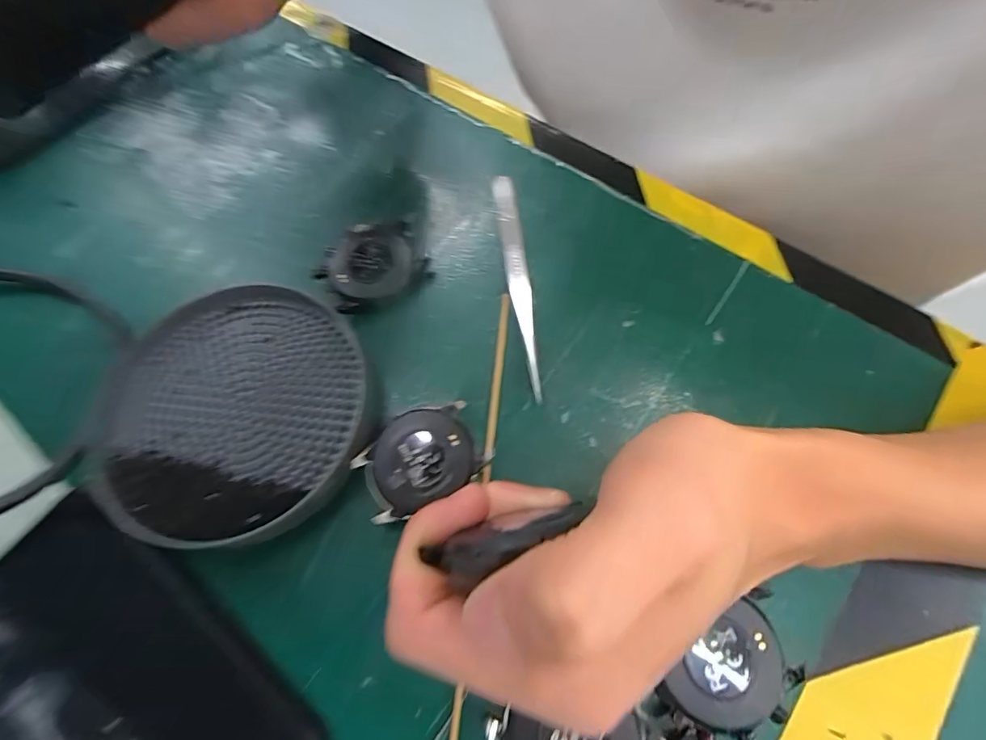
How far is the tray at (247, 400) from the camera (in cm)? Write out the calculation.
Opposite edges: (95, 422), (371, 422)
True size across the line of sight: about 12.1 cm
Size in the image = 371 - 95 = 276 px
Focal length: about 460 px
Distance = focal length * true size / size in the image = 460 * 12.1 / 276 = 20.2 cm
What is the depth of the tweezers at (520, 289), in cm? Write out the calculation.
Opposite edges: (500, 175), (539, 403)
True size across the line of sight: about 11.2 cm
Size in the image = sqrt((539 - 500)^2 + (403 - 175)^2) = 231 px
Distance = focal length * true size / size in the image = 460 * 11.2 / 231 = 22.3 cm
